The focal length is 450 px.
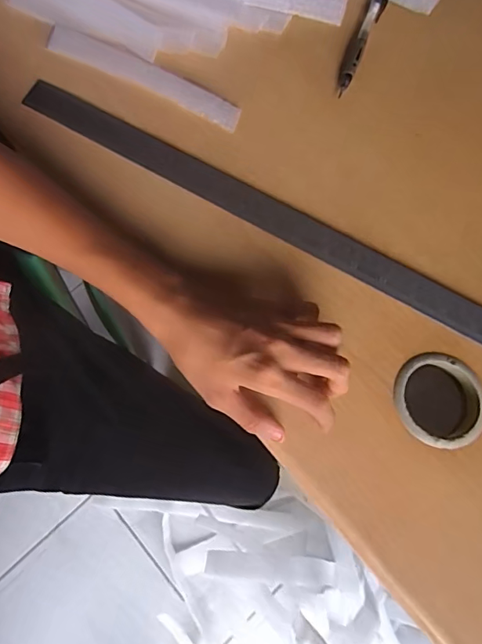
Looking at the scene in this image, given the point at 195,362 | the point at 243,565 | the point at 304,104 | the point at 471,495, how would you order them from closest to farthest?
the point at 195,362 < the point at 471,495 < the point at 304,104 < the point at 243,565

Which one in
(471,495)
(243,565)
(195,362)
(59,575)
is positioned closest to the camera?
(195,362)

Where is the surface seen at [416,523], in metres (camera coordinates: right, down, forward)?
(0.119, 0.137, 0.355)

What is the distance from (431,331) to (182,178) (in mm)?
235

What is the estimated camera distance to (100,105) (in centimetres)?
38.3

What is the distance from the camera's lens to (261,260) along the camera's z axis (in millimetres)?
374

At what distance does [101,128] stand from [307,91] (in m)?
0.193

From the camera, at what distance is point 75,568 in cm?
99.0

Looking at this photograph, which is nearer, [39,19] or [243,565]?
[39,19]

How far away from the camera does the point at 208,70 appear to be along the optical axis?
0.392 m

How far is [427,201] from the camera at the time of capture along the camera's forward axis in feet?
1.369

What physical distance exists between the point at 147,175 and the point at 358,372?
23.5 centimetres

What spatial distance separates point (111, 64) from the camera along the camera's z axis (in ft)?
1.266

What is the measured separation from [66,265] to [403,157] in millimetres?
315

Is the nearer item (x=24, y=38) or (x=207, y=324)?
(x=207, y=324)

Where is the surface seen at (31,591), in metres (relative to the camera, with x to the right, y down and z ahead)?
(-0.448, 0.560, 0.970)

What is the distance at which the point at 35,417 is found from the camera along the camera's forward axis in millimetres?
503

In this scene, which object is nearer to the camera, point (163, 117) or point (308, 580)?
point (163, 117)

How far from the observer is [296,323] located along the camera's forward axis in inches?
13.09

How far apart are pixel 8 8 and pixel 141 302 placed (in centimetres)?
33.9

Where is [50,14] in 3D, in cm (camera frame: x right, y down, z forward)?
(-18.3, -29.7, 39.0)

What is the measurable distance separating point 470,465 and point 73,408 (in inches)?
15.27

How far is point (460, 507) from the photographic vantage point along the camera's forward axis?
1.190 ft
